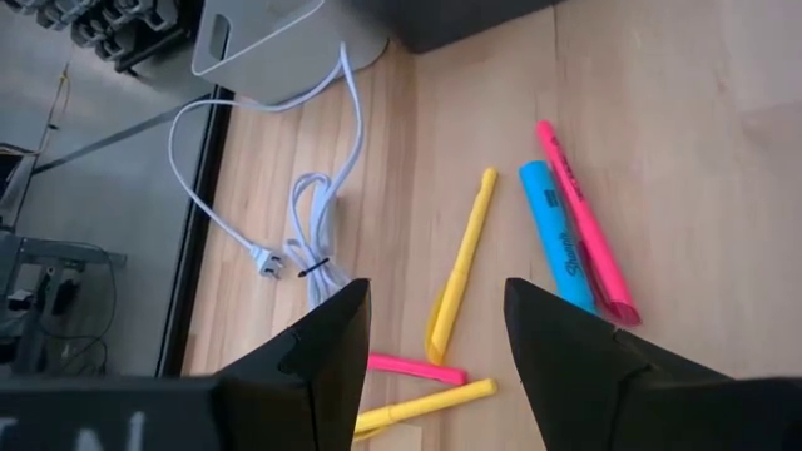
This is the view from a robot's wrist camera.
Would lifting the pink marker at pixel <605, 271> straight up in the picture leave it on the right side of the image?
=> yes
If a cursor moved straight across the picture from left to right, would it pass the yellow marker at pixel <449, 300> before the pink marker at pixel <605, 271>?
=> yes
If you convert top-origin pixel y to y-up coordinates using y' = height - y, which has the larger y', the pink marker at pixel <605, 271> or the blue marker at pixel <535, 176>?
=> the blue marker
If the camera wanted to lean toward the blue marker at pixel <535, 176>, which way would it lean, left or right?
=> right
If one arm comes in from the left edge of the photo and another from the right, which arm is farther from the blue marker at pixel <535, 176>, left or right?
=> left
